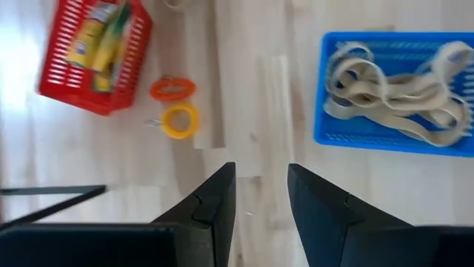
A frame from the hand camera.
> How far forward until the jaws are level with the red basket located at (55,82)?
~9.0 inches
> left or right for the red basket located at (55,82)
left
